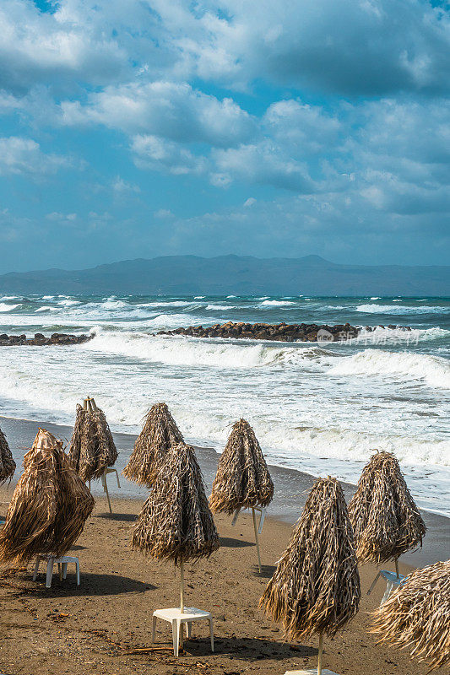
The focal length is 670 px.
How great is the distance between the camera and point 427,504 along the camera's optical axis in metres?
10.7

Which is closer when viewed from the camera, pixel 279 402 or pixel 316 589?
pixel 316 589

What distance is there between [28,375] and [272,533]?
57.6 ft

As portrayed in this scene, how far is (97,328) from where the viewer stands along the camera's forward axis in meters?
51.0

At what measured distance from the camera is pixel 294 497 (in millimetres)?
11172

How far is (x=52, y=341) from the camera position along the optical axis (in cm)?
4347

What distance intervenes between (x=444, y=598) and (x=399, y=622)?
0.93 feet

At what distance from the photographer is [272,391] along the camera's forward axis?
72.4 ft

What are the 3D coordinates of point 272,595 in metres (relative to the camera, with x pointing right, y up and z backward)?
(0.36, -1.94, -5.03)

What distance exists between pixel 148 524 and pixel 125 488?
601 cm

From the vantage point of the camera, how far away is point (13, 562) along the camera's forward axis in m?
7.19

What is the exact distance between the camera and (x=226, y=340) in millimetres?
44062

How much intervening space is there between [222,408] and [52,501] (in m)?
11.7

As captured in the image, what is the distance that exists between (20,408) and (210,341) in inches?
949

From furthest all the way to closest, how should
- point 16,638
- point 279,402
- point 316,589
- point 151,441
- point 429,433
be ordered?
point 279,402 → point 429,433 → point 151,441 → point 16,638 → point 316,589

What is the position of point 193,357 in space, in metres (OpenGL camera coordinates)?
(-1.61, -1.02, -34.47)

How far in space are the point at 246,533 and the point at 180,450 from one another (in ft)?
13.4

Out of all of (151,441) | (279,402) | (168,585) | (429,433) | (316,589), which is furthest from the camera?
(279,402)

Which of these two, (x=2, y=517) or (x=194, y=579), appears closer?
(x=194, y=579)

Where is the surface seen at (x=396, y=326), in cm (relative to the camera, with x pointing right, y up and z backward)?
(1274, 78, -4975)

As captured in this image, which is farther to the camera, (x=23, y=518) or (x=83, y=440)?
(x=83, y=440)

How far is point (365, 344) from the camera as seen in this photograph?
4212 centimetres

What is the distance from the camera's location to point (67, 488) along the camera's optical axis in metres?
7.05
